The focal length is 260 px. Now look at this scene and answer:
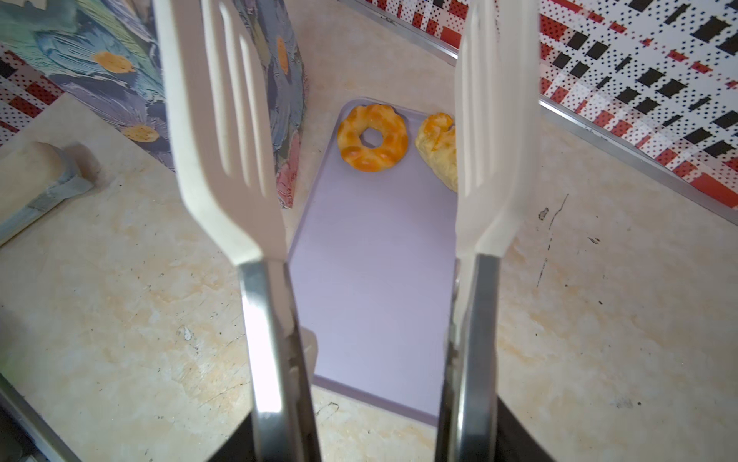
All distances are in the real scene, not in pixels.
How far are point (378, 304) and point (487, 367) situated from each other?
28.1 cm

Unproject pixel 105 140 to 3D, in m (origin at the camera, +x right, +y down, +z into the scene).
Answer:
(-0.415, -0.122, 0.397)

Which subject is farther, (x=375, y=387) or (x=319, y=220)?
(x=319, y=220)

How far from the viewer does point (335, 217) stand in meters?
0.365

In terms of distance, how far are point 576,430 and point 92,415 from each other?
56.7cm

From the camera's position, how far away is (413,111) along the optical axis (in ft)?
1.338

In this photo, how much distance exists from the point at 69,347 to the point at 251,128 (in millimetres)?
461

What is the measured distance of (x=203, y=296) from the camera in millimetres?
338

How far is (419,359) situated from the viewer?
1.045 ft

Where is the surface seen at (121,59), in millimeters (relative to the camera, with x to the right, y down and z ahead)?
(-166, -102, 169)

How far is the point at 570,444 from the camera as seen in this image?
0.983 feet

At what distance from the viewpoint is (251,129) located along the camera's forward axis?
0.215 ft

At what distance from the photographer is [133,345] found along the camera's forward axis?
322mm

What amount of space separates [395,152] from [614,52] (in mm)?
336

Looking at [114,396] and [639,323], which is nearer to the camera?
[114,396]

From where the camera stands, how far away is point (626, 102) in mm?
404

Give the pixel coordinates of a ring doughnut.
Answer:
(351, 139)
